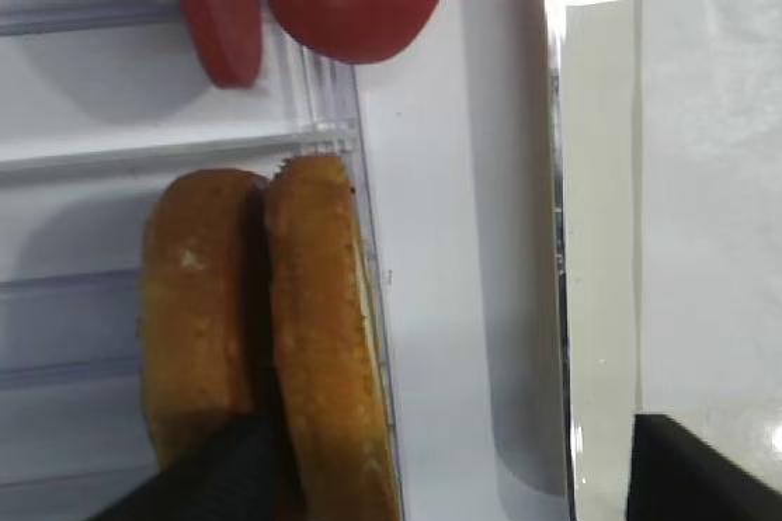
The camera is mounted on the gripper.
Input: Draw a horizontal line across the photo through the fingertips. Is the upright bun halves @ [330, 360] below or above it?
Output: above
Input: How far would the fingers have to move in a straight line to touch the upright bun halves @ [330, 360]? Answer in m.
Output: 0.030
